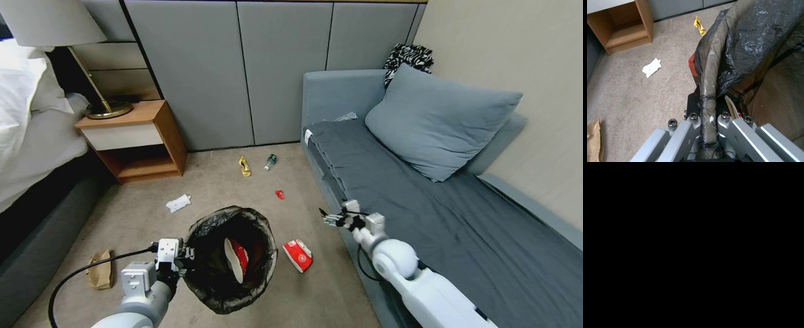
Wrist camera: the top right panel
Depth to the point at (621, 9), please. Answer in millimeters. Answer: 1072 millimeters.
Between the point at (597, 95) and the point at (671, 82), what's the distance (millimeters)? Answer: 515 millimeters.
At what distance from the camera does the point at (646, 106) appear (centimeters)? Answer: 66.0 centimeters.
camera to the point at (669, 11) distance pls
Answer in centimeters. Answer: 118.9 centimeters.
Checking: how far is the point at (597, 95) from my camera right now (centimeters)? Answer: 75.0 centimeters.
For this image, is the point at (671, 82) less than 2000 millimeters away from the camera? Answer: Yes.
